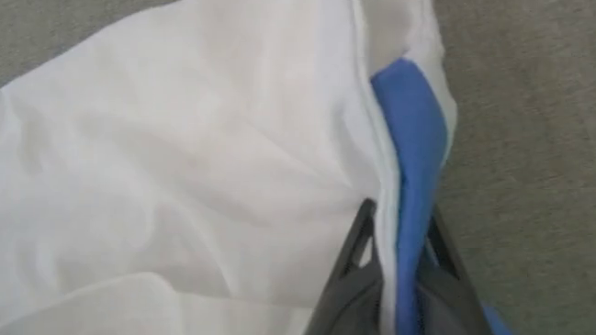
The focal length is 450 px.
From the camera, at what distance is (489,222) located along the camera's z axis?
140 millimetres

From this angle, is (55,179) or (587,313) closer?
(587,313)

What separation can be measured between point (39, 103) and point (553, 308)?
0.679 ft

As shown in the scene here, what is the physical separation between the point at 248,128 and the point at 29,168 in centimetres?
9.2

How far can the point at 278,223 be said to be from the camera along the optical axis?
5.97 inches

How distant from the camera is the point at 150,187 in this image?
0.575 feet

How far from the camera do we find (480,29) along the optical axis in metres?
0.162

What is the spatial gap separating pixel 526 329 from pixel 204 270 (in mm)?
104

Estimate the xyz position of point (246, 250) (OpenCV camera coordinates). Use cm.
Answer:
(-1.6, 2.6, 15.2)

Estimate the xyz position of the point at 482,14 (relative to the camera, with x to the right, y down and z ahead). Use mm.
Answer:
(71, -60, 164)

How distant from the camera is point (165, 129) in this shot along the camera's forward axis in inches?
7.10

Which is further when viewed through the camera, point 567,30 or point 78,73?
point 78,73

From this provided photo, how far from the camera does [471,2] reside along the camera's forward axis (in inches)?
6.62

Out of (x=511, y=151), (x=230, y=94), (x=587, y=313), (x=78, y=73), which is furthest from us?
(x=78, y=73)

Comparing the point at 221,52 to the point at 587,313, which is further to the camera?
the point at 221,52

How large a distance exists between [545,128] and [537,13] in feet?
0.160

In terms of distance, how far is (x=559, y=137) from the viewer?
140mm

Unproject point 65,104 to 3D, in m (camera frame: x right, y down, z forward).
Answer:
(-0.090, -0.025, 0.200)

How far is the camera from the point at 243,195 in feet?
0.534

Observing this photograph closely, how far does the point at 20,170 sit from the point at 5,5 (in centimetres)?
12.4

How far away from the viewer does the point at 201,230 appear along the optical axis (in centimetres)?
16.3

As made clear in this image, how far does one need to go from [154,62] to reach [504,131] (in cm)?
13.2

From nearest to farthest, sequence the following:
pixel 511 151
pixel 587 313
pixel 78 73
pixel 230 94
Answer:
pixel 587 313 < pixel 511 151 < pixel 230 94 < pixel 78 73
